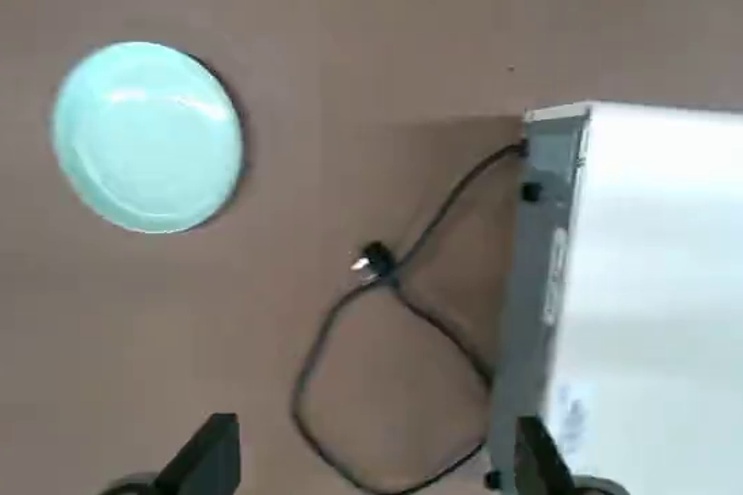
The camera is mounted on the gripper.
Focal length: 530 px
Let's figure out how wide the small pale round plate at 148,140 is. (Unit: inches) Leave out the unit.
7

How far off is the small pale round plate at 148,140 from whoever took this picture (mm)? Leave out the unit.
527

